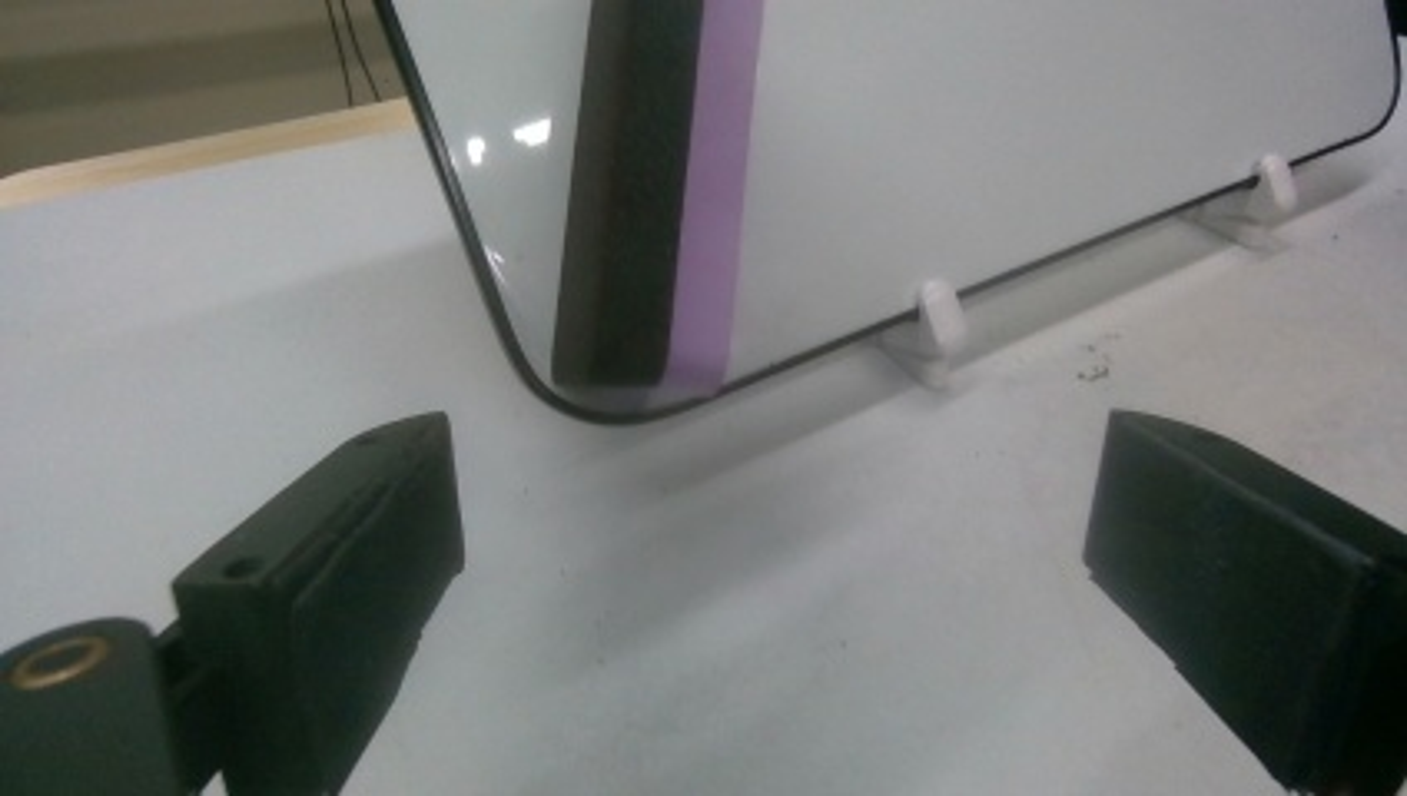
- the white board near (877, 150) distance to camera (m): 0.214
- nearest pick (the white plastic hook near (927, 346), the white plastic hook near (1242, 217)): white plastic hook near (927, 346)
